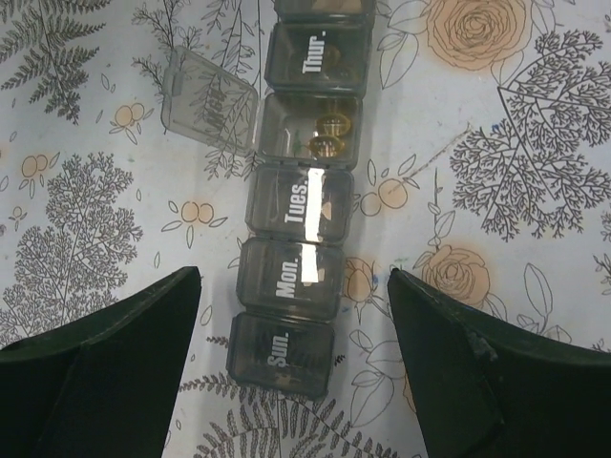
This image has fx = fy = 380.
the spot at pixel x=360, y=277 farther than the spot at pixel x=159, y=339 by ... 49 millimetres
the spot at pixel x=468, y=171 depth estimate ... 150 millimetres
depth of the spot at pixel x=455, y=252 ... 149 millimetres
